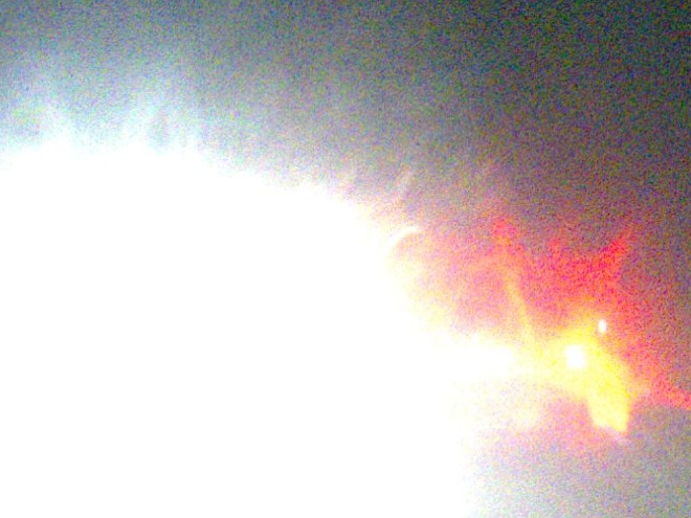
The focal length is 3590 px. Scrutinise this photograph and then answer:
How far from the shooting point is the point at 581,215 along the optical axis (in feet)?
87.3

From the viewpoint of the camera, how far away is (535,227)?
26658 mm

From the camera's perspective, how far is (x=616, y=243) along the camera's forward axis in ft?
87.5

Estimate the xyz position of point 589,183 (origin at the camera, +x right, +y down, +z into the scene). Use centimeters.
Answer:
(182, -56, 2673)

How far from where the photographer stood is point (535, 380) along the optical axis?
87.7 feet

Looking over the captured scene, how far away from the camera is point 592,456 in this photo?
26.7 m

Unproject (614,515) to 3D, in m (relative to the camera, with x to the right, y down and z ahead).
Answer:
(1.99, 1.89, 26.47)

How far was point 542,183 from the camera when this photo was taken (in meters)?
26.6

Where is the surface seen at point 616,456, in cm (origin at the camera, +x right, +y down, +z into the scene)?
(202, 147, 2670)

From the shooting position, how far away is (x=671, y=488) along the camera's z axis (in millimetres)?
26382

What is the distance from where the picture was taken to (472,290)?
26751 mm

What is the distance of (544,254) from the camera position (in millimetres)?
26716
